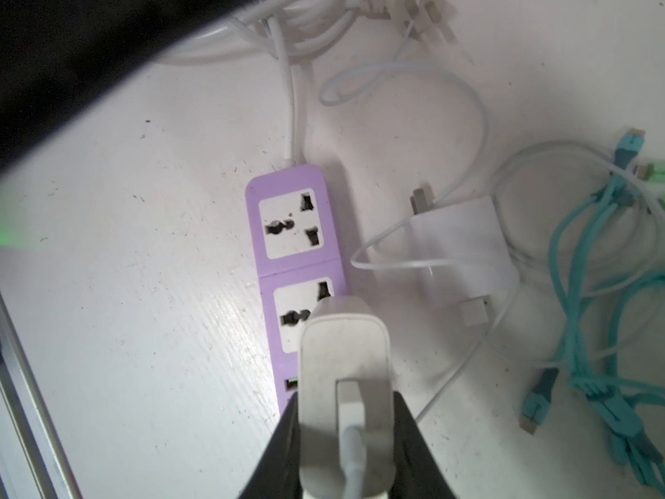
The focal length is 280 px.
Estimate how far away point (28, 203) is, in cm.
20.8
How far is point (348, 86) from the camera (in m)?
0.20
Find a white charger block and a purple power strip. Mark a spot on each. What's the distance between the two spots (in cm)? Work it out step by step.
White charger block: pixel (457, 233), depth ≈ 16.0 cm
Purple power strip: pixel (313, 264), depth ≈ 15.8 cm
Offset across the image ≈ 8.4 cm
Depth offset = 16.0 - 15.8 = 0.2 cm
Straight-line distance = √(offset across the image² + depth offset²) = √(8.4² + 0.2²) = 8.4 cm
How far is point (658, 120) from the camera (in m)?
0.19
